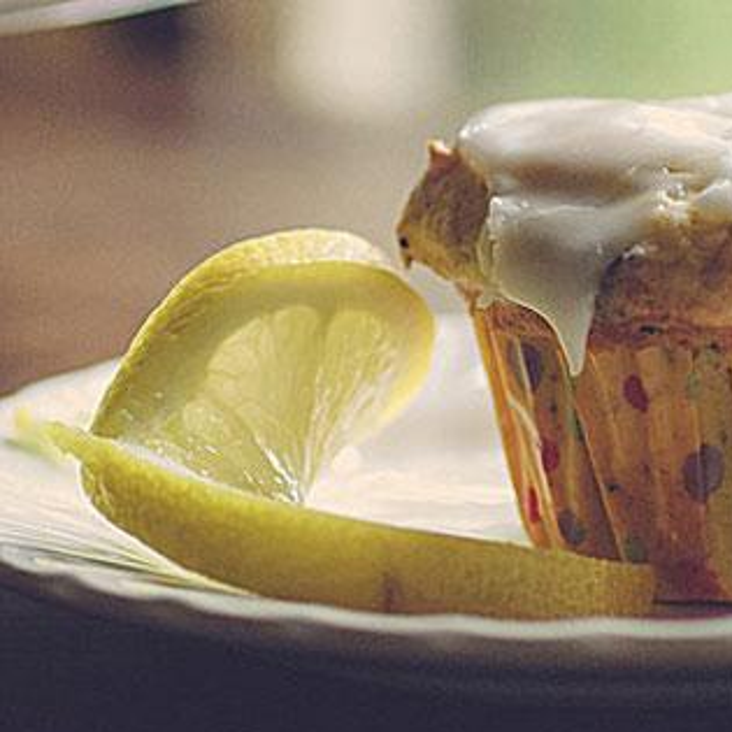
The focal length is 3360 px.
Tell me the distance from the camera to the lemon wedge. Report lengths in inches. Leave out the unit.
15.9
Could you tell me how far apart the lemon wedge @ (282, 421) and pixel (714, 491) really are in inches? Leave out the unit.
2.1
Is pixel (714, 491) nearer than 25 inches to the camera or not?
yes
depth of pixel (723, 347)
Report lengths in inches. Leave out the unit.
14.8
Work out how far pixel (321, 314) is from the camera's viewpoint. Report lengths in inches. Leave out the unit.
16.1
